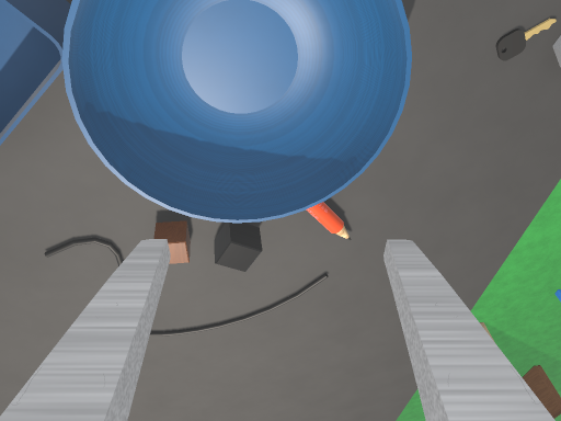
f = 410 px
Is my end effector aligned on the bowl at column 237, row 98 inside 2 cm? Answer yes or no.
No
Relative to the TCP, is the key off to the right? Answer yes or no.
Yes
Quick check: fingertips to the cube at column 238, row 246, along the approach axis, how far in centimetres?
16.3
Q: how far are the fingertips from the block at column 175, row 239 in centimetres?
23.8
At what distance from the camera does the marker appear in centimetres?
37.7
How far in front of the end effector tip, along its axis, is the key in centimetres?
20.9
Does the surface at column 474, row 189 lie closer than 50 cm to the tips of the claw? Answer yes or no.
Yes
